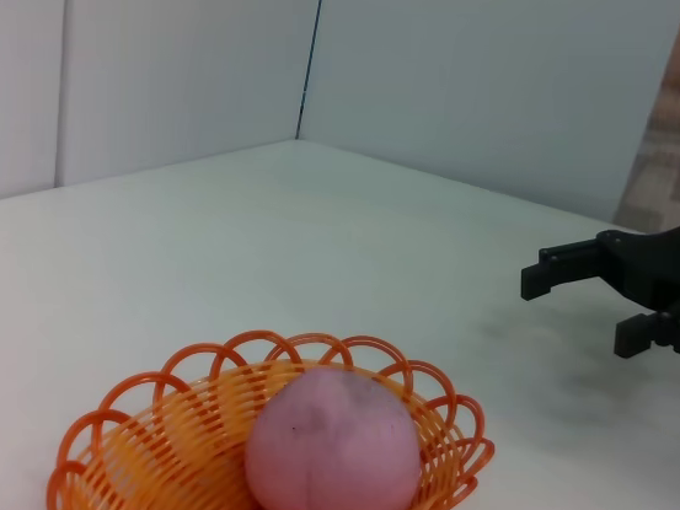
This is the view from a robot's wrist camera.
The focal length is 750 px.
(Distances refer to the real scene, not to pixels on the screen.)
The direct distance between pixel (355, 234) and pixel (42, 138) works out to 245 millimetres.
The picture puts pixel (654, 489) at a depth of 349 millimetres.
Measured in 3D, the distance from pixel (556, 191) to pixel (590, 63) is 138 millimetres.
Comparing pixel (42, 138) with pixel (590, 63), the object at greater depth is pixel (590, 63).
Out of pixel (355, 234) and pixel (556, 191), the one further from the camera is pixel (556, 191).
The picture puts pixel (402, 300) at a depth of 495 millimetres.
